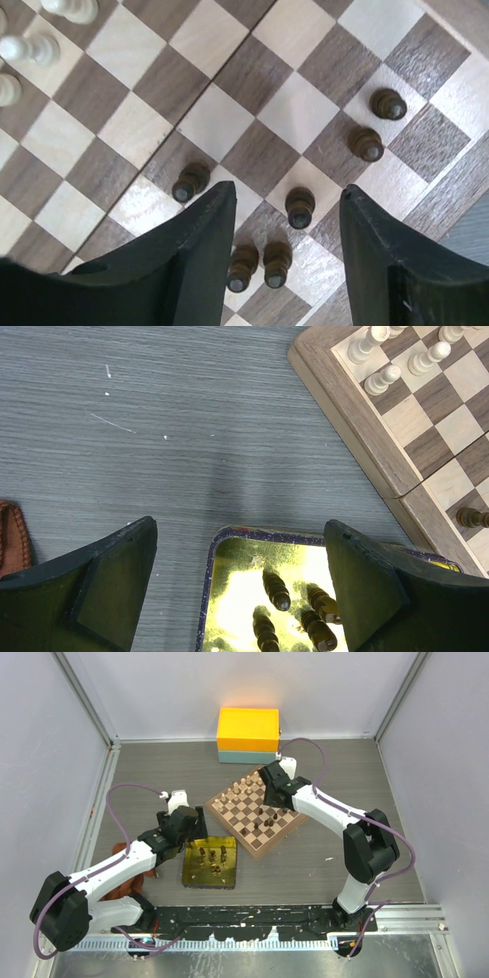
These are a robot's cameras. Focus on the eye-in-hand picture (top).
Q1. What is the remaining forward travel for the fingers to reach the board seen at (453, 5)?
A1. Along the tool axis, the board seen at (453, 5) sits beyond the tool tip by 9.4 centimetres.

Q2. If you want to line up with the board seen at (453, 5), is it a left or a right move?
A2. From the hand's current position, the board seen at (453, 5) is to the right.

